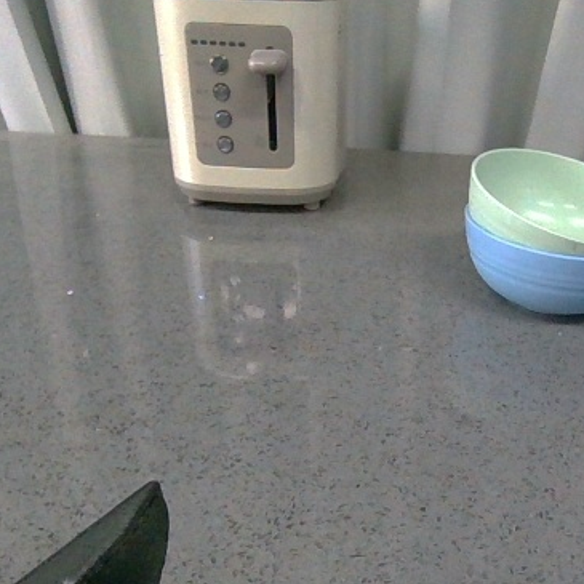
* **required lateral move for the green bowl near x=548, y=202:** right
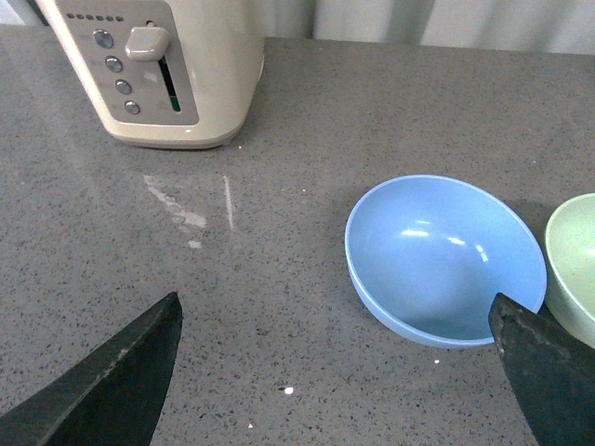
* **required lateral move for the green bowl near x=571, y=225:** right
